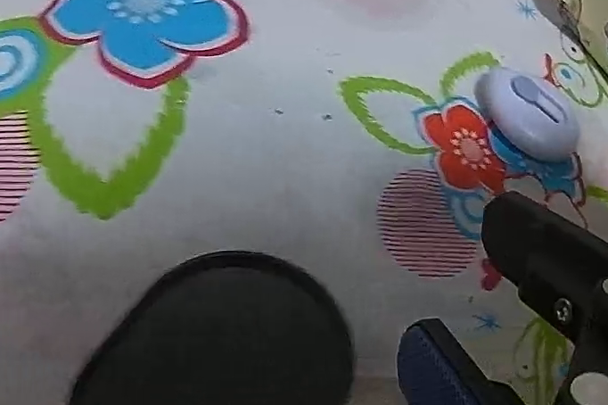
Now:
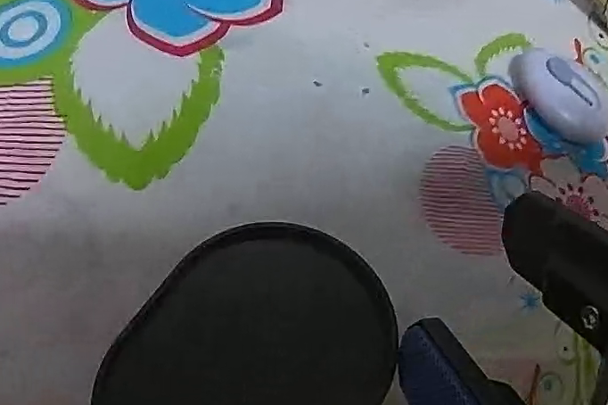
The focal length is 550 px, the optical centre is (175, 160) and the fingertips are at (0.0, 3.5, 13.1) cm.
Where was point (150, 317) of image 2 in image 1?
[120, 340]
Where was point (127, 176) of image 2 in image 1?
[96, 207]
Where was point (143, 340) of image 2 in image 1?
[116, 360]
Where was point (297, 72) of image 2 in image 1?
[260, 101]
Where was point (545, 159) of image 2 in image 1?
[509, 178]
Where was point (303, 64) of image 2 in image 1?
[266, 93]
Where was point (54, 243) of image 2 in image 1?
[28, 272]
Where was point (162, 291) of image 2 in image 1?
[131, 316]
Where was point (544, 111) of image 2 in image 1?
[509, 130]
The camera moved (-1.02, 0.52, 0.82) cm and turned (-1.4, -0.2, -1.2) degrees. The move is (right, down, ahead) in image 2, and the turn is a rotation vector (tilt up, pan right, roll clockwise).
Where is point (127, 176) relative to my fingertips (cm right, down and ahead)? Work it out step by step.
In image 1: (96, 207)
Lens distortion: small
Without the rotation = (96, 207) rotated by (1.4, 0.2, 1.2) degrees = (97, 192)
Shift in x = 97 - 127 = -30 px
Pixels from centre = 97 - 175 = -78 px
Depth = (focal length × move right - pixels from centre × move ahead) / shift = (550 × (-1.02) - (-78) × 0.82) / (-30) = (-561 - (-63.96)) / (-30) = -497.04 / (-30) = 16.6 cm
Right of the camera = (x - centre x) × depth / focal length = (127 - 175) × 16.6 / 550 = -1.4 cm
Down from the camera = (y - centre y) × depth / focal length = (176 - 160) × 16.6 / 550 = 0.5 cm
Offset = (right, down, depth) - fingertips = (-1.4, 0.5, 16.6) - (0.0, 3.5, 13.1) = (-1.4, -3.0, 3.5) cm
Between the fingers? no
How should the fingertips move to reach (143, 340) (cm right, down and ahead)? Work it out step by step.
In image 1: (116, 360)
Lens distortion: too large to triangulate
Depth ≈ 11.7 cm
Right of the camera ≈ -0.7 cm
Down from the camera ≈ 4.0 cm
Offset = (right, down, depth) - fingertips = (-0.7, 4.0, 11.7) - (0.0, 3.5, 13.1) = (-0.7, 0.5, -1.4) cm
Between the fingers? yes
